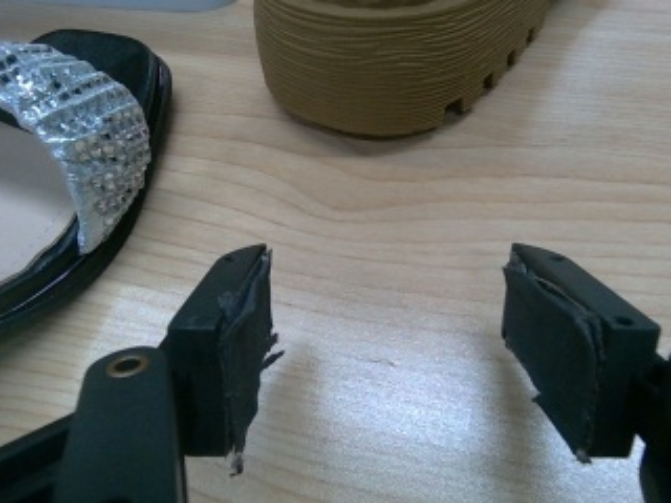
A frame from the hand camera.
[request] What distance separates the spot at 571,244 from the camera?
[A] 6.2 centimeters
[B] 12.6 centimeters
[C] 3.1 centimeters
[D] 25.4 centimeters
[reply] [B] 12.6 centimeters
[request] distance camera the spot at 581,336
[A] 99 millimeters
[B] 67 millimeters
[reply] [B] 67 millimeters
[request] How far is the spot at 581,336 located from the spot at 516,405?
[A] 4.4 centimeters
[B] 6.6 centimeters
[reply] [A] 4.4 centimeters
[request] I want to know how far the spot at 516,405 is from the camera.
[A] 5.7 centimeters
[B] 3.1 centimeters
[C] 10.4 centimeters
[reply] [C] 10.4 centimeters
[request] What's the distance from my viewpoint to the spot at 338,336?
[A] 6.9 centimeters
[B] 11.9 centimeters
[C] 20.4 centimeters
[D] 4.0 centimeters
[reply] [B] 11.9 centimeters
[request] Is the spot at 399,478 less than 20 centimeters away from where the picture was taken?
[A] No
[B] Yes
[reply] [B] Yes
